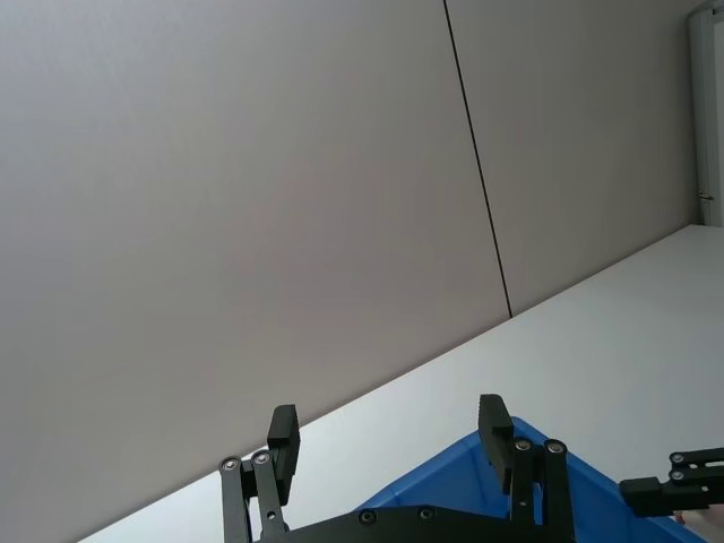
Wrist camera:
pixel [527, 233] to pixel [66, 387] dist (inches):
24.6
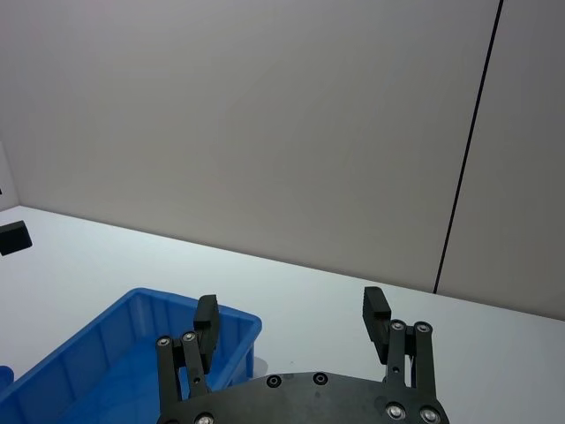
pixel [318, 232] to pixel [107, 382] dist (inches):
14.6
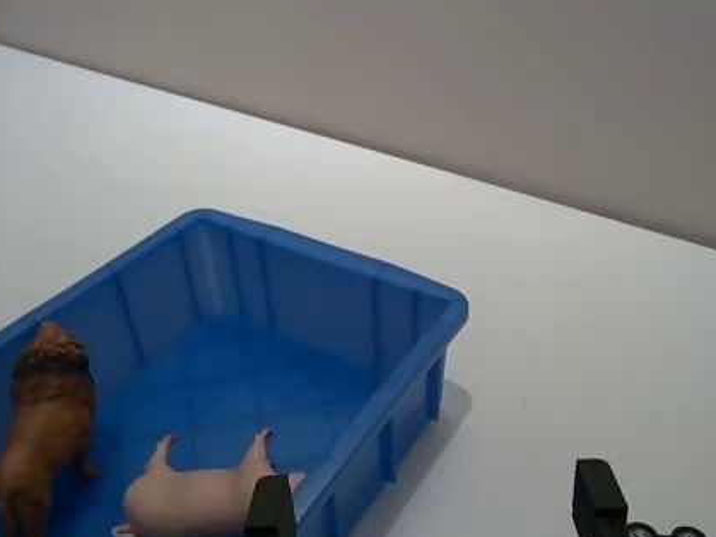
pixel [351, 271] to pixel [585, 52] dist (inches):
10.2
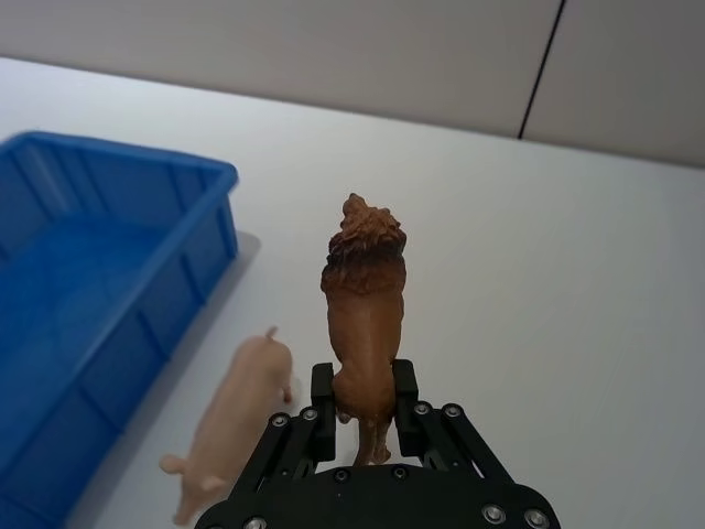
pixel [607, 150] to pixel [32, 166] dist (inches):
20.7
